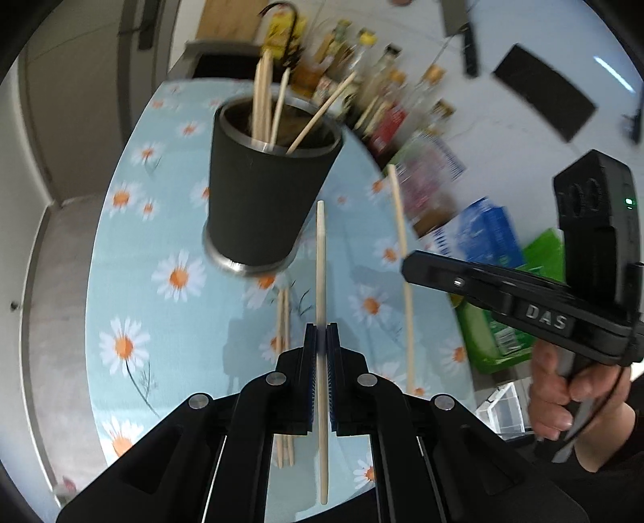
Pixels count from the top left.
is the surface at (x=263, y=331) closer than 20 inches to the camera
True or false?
True

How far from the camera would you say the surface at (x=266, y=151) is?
5.6 inches

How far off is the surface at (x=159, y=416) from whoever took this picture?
6.4 inches

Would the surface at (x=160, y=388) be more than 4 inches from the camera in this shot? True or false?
True

